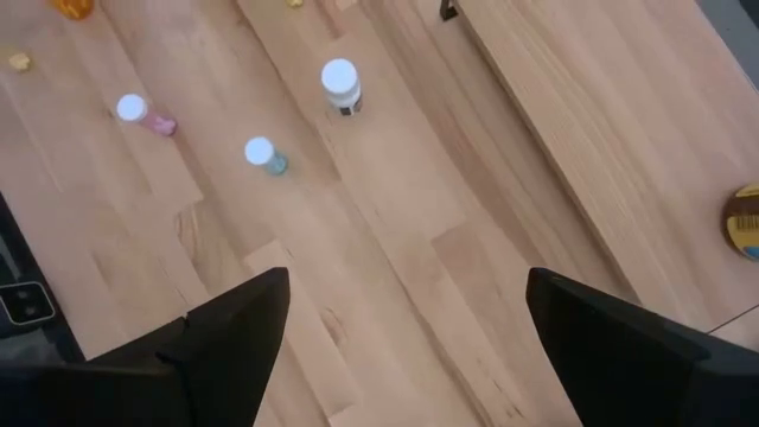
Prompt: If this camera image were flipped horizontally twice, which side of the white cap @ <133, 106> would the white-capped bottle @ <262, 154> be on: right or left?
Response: Right

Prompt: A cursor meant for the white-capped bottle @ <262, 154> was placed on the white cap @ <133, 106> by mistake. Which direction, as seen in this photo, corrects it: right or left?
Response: Right

